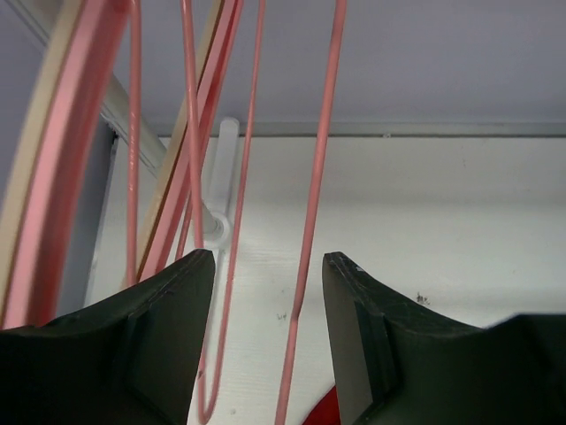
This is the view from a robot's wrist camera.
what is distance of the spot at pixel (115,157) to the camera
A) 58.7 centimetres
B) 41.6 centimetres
A)
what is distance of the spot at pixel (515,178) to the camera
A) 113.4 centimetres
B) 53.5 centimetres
B)
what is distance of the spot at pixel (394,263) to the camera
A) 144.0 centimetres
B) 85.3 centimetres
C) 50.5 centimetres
C)
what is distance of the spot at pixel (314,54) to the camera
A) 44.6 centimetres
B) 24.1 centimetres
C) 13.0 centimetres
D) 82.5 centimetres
A)
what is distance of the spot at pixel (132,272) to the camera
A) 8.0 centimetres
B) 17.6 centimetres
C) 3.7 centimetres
B)
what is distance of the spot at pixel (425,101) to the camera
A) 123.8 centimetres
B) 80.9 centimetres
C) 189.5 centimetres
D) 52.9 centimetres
D)
